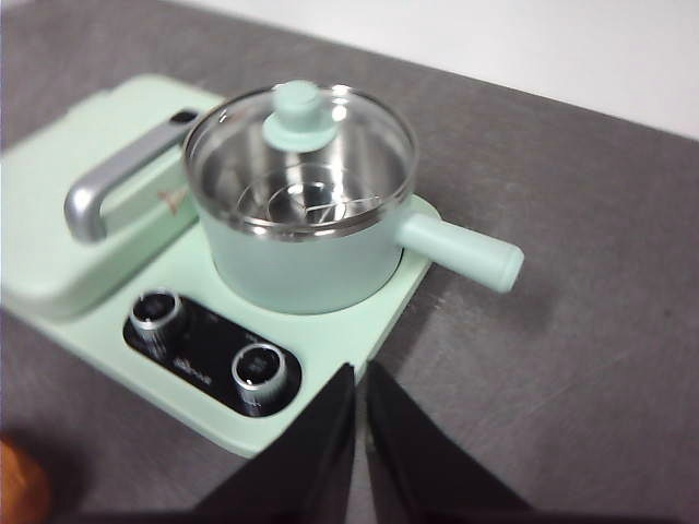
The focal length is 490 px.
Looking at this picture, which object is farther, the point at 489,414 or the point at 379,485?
the point at 489,414

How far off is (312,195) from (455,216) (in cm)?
17.8

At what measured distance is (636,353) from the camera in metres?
0.404

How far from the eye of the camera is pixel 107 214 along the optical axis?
1.153ft

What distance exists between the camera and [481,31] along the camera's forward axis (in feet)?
2.131

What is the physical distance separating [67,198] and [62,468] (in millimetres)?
183

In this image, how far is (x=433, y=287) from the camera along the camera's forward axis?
44.3 cm

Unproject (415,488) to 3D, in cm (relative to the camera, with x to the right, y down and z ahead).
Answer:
(0.8, 3.3, 7.1)

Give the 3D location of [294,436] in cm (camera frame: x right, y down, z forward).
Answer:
(-1.1, 3.1, 8.6)

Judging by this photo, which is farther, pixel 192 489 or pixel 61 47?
pixel 61 47

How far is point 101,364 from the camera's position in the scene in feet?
1.074

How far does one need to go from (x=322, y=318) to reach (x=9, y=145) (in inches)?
18.23

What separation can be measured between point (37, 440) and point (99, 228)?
0.155 meters

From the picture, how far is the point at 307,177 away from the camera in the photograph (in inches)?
15.31

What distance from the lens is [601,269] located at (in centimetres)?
46.3

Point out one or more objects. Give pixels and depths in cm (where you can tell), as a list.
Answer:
- lid (300, 158)
- steamer (307, 257): 30.4 cm

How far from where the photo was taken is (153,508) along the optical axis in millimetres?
319

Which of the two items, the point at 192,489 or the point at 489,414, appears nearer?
the point at 192,489
